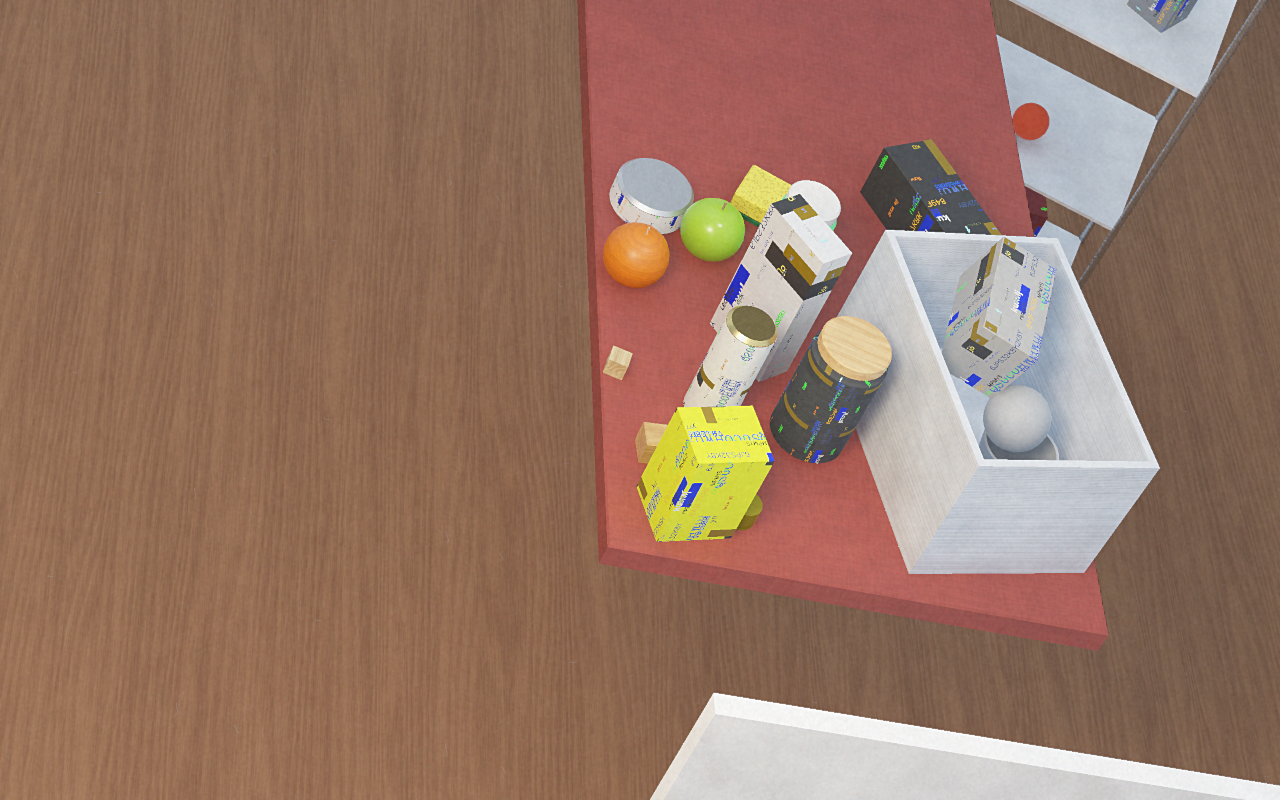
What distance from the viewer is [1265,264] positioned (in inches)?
186.09

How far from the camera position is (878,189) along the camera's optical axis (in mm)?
3059

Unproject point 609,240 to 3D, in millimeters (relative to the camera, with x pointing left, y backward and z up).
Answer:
(31, -2844, 162)

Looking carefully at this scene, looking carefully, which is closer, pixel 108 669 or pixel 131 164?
pixel 108 669

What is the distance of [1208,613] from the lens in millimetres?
4137

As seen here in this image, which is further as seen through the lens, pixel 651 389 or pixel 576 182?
pixel 576 182

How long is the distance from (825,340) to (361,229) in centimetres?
151.4

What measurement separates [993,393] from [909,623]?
4.000 ft

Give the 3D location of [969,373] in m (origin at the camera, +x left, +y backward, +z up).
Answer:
(-0.322, -2.741, 0.026)

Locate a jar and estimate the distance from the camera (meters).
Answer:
[831, 389], 2.708 meters

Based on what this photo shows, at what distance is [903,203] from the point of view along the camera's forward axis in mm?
3028

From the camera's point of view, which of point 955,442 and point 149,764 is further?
point 149,764

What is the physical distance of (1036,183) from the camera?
4.200 m

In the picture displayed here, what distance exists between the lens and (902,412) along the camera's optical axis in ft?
9.038

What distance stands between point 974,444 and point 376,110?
6.038 feet

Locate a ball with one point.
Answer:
(1017, 418)

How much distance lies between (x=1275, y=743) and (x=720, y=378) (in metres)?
1.616

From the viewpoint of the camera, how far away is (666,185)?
2938mm

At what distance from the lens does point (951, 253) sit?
9.307 feet
